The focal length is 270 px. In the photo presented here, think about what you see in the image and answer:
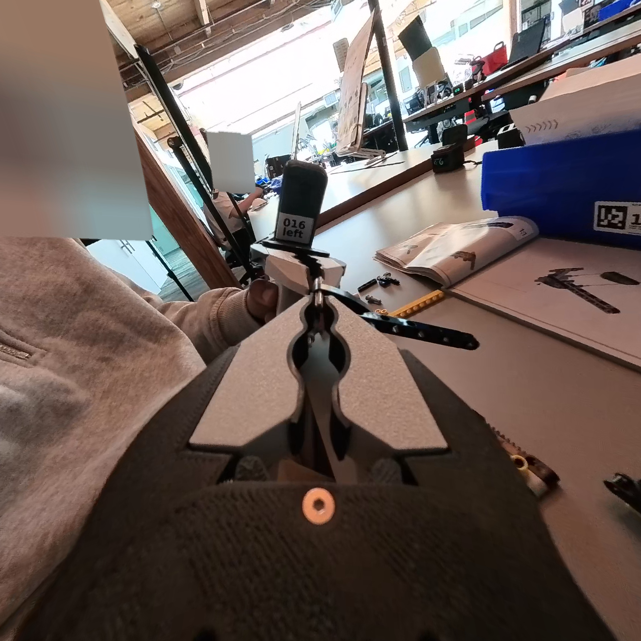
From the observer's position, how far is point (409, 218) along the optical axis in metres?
0.56

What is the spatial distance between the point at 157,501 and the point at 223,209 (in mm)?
2293

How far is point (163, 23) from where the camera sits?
156.08 inches

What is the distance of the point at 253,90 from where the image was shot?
4.98 m

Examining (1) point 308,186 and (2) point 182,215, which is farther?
(2) point 182,215

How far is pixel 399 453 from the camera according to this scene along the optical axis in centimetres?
6.3

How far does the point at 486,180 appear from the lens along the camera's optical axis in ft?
1.12

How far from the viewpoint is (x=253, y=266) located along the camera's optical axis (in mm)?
1163

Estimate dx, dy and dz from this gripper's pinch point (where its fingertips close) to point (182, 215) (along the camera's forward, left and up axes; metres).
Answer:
(1.550, 0.874, 0.652)

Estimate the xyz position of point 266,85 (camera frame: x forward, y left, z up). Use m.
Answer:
(4.975, 1.004, 4.351)

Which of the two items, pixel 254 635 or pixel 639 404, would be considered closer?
pixel 254 635

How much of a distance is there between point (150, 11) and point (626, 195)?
19.685 feet

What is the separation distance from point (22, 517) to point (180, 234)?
1893 millimetres

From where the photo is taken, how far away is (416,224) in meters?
0.51

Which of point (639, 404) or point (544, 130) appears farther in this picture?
point (544, 130)

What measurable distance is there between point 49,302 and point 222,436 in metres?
0.25

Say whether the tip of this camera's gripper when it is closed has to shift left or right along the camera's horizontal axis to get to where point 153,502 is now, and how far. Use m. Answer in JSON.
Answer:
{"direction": "left", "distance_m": 0.033}

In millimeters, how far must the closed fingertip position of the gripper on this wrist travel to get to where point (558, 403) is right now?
166

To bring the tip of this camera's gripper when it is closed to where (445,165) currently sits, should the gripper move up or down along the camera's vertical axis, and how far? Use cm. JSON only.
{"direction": "up", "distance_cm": 39.6}

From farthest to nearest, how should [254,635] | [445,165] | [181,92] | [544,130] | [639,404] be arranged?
[181,92], [445,165], [544,130], [639,404], [254,635]

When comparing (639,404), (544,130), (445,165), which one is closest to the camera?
(639,404)

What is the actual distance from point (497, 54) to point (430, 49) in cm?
273.6

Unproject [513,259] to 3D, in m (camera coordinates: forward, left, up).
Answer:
(0.300, -0.216, 0.068)

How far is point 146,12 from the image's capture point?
3663 millimetres

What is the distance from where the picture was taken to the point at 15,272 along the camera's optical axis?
214mm

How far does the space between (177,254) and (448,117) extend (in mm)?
4568

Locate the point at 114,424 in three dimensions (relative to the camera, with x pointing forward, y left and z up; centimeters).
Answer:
(20.4, 15.6, -7.9)
